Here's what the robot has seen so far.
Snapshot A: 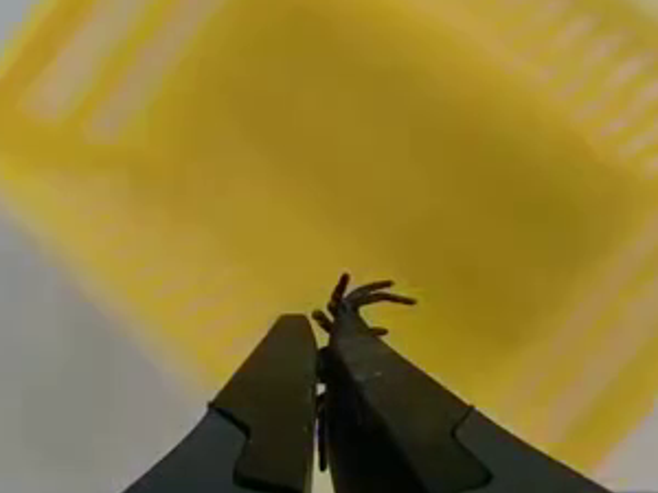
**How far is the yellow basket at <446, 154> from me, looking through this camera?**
It's 7.7 in away.

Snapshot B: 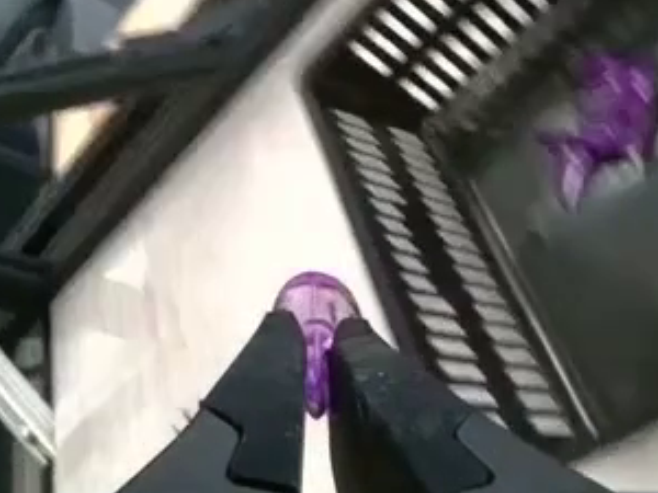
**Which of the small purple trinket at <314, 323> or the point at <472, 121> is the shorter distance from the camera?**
The small purple trinket at <314, 323> is closest.

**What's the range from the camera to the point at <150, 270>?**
15.7 in, roughly.

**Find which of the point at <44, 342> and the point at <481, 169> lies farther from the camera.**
The point at <44, 342> is further away.

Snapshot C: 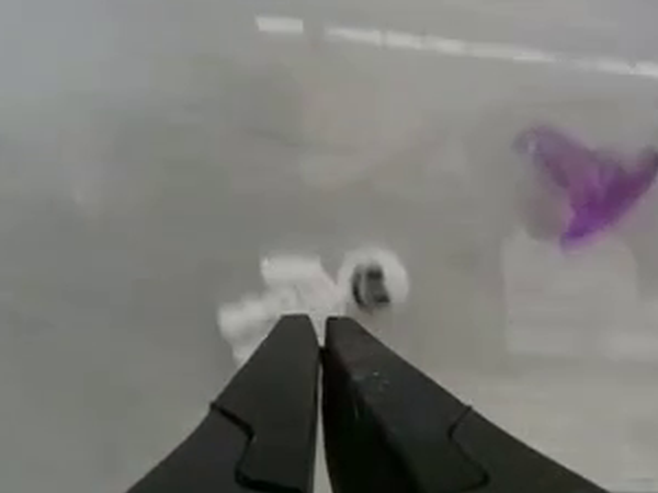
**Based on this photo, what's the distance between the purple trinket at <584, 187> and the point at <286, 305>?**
That's roughly 2.5 in.

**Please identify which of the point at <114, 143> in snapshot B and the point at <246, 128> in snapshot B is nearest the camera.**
Pretty sure it's the point at <246, 128> in snapshot B.

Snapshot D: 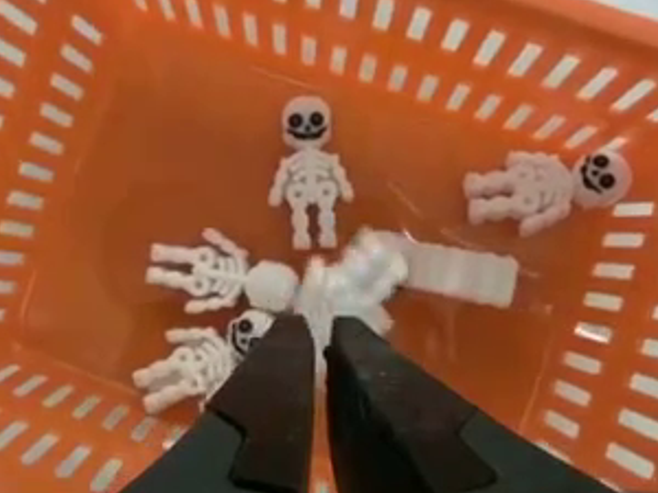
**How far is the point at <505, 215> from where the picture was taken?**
It's roughly 6.5 in from the lens.

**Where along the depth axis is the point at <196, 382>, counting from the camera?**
The camera is 6.3 in from the point at <196, 382>.

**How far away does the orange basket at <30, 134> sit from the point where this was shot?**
Estimated at 5.9 in.

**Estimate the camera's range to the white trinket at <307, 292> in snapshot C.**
5.5 in.

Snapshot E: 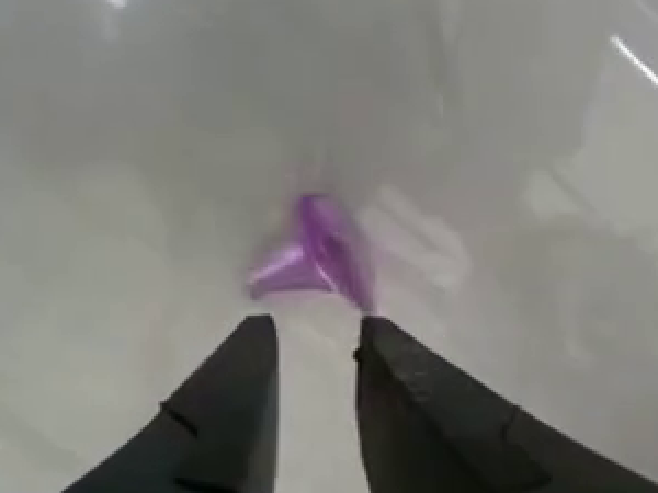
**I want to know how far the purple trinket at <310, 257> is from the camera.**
Somewhere near 5.0 in.

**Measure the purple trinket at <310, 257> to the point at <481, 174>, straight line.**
Roughly 1.3 in.

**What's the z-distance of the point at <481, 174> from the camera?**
Close to 4.8 in.

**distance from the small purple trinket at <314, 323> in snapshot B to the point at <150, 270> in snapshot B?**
approx 12.3 in

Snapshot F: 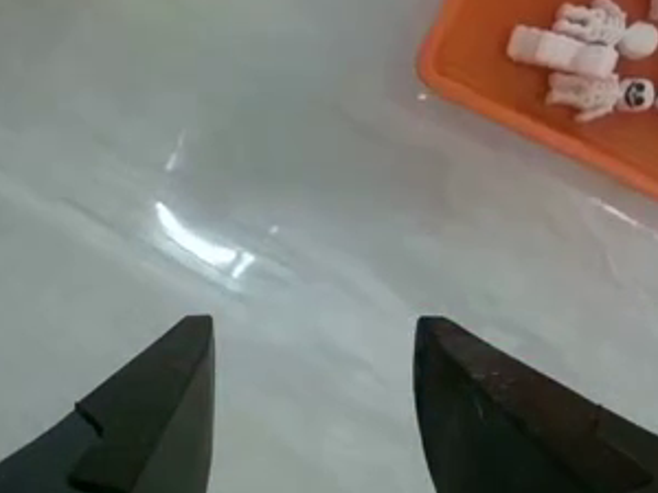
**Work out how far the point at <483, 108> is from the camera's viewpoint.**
About 8.3 in.

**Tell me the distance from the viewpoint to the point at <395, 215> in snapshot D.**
That's 6.7 in.

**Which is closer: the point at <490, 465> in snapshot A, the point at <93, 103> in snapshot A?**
The point at <490, 465> in snapshot A is in front.

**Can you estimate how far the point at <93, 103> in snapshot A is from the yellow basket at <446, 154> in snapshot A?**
Straight line: 3.8 in.

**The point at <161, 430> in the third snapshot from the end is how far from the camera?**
Looks like 6.3 in.

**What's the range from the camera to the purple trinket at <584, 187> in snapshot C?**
The camera is 5.7 in from the purple trinket at <584, 187> in snapshot C.

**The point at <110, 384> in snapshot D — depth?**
Estimated at 6.6 in.

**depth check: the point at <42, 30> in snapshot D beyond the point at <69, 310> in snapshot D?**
no

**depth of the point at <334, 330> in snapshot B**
Roughly 4.0 in.

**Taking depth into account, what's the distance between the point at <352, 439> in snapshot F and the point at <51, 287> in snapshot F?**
Estimated: 5.3 in.

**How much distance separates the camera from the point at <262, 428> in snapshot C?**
Somewhere near 2.8 in.

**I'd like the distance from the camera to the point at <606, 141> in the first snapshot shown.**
7.2 in, roughly.

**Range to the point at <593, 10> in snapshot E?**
4.4 in from the camera.

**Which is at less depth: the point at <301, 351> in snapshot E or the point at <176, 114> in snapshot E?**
The point at <176, 114> in snapshot E is the nearer one.

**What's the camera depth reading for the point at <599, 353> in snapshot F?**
The depth is 11.4 in.

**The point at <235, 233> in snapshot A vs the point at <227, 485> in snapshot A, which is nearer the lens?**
The point at <227, 485> in snapshot A.

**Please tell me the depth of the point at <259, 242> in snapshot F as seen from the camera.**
It's roughly 10.8 in from the lens.

